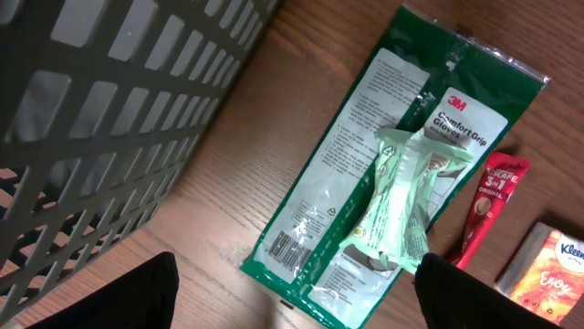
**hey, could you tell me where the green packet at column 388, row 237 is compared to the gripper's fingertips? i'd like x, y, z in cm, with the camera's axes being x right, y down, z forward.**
(8.0, 2.6, 15.0)

